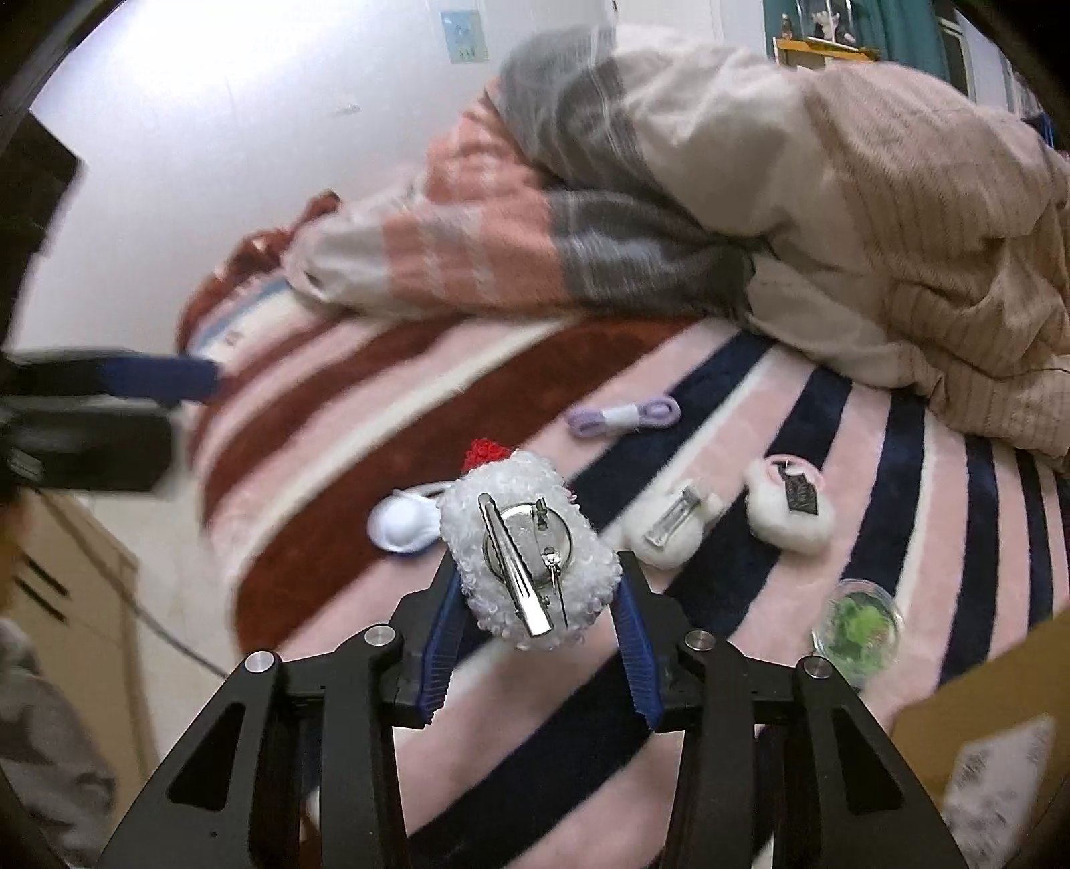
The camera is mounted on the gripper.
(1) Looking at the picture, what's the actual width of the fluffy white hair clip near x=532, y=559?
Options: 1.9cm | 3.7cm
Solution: 3.7cm
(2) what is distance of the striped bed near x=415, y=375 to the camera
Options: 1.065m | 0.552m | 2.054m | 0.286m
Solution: 0.286m
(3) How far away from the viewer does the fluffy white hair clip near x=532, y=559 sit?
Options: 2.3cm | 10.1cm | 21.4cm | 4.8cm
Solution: 10.1cm
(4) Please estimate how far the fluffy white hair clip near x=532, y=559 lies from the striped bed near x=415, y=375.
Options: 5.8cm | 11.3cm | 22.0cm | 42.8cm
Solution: 22.0cm
